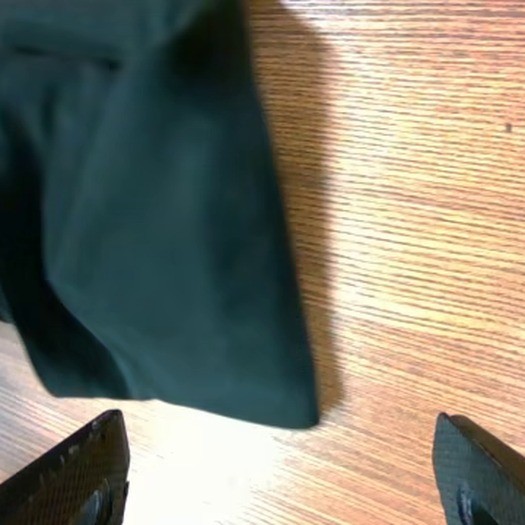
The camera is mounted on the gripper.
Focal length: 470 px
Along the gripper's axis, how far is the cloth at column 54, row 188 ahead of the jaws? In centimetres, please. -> 15.6 cm
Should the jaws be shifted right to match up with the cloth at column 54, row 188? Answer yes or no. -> no
